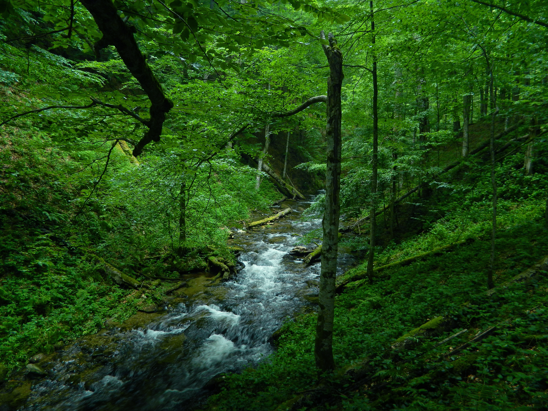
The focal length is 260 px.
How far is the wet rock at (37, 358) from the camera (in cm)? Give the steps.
Edges: (29, 362), (44, 355)
Real size ~ 38.7 cm
Apparent size = sqrt((44 - 29)**2 + (362 - 355)**2) = 17 px
Depth = focal length * real size / apparent size = 260 * 38.7 / 17 = 591.9 cm
